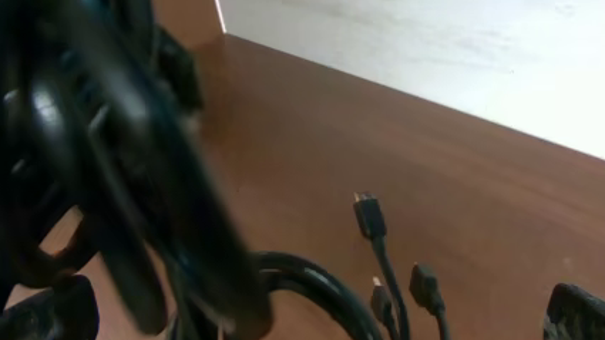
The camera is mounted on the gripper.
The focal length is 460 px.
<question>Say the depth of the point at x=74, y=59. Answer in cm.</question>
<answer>Estimated at 8.2 centimetres.</answer>
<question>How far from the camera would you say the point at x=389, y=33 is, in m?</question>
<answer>Close to 0.768 metres.</answer>
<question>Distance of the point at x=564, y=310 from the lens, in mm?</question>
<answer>I'd estimate 88 millimetres.</answer>
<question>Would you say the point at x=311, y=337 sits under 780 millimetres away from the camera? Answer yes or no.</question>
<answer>yes</answer>
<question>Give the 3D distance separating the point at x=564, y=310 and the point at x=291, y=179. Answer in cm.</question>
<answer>Somewhere around 59.5 centimetres.</answer>
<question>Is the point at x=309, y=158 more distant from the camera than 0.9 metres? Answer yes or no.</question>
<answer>no</answer>
